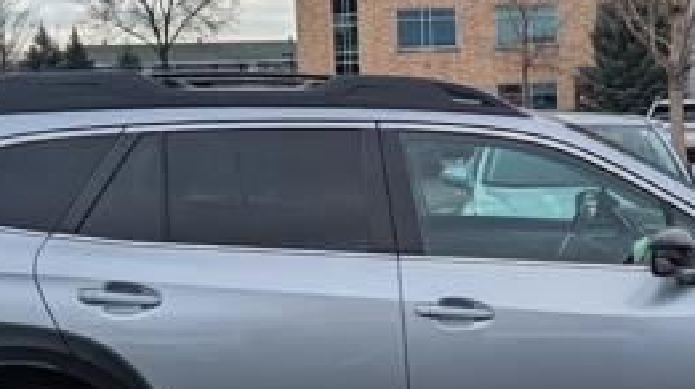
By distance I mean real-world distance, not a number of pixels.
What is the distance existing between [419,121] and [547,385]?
0.99 m

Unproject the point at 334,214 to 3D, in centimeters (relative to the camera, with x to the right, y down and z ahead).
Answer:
(-4, 7, 392)

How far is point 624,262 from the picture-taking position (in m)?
3.80

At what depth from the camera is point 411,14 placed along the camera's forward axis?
56251 mm

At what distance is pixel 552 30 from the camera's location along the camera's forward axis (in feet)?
173

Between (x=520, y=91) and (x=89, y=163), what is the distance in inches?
1988

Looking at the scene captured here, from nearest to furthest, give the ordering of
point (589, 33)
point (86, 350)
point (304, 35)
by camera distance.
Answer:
point (86, 350) < point (589, 33) < point (304, 35)

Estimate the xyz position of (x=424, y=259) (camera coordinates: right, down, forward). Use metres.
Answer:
(0.25, 0.21, 3.82)

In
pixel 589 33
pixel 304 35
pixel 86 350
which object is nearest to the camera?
pixel 86 350

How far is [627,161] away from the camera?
3945 mm

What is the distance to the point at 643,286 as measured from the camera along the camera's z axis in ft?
12.2

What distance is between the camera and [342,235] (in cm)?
389

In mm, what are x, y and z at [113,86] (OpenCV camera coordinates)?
(-796, -364, 4226)

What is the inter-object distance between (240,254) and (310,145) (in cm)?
44

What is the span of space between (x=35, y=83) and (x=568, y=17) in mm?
50572

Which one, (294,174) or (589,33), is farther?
(589,33)

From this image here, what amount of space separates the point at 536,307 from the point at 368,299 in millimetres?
528

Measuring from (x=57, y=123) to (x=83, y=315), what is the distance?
699mm

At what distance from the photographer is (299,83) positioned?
14.5 feet

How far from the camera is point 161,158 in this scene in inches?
159

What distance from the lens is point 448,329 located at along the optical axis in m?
3.71

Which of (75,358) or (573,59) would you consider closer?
(75,358)

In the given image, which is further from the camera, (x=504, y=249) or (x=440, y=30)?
(x=440, y=30)
